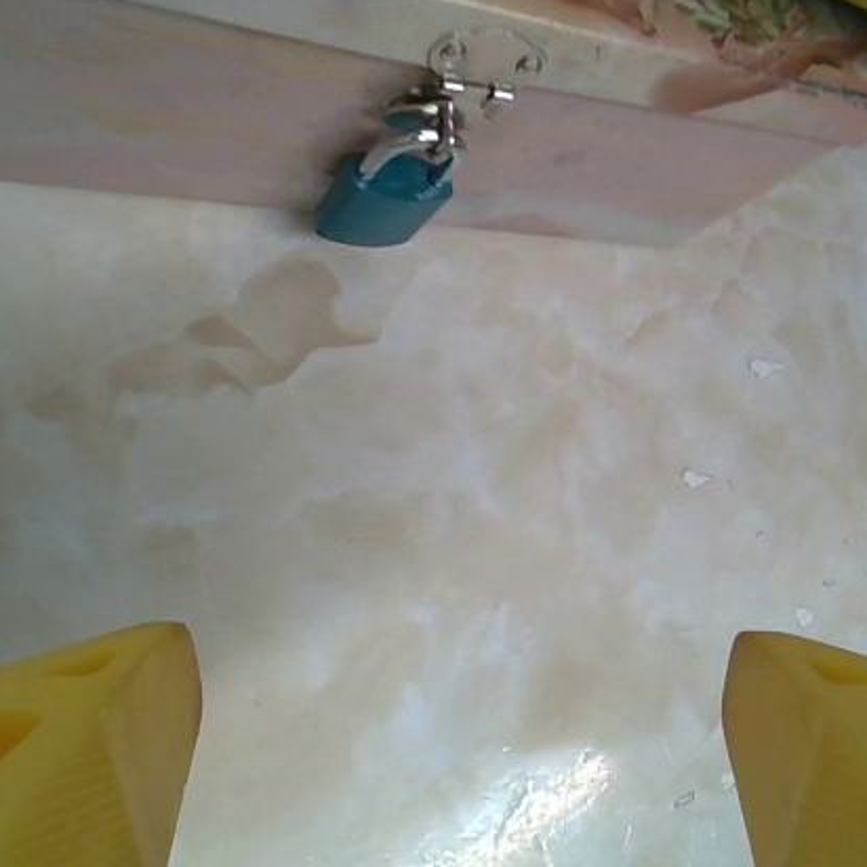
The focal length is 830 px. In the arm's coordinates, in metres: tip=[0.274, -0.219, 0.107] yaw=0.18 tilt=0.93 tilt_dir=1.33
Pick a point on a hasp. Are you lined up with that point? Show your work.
Hasp: pixel (480, 64)
Going straight down, the gripper lands at: (240, 675)
Offset right in the image: about 0.011 m
Offset up in the image: about 0.102 m
Image right, in the arm's axes = (cos(yaw), sin(yaw)) = (cos(0.18), sin(0.18)) = (0.984, 0.179)
Image up, in the arm's axes = (-sin(yaw), cos(yaw)) = (-0.179, 0.984)
Move = offset right * image right + offset up * image up = 0.011 * (0.984, 0.179) + 0.102 * (-0.179, 0.984) = (-0.007, 0.102) m
New position = tip + move = (0.274, -0.219) + (-0.007, 0.102) = (0.267, -0.117) m
Length of the move = sqrt((-0.007)^2 + 0.102^2) = 0.102 m
Lined up (within 0.02 m)? 0.102 >= 0.02, so no
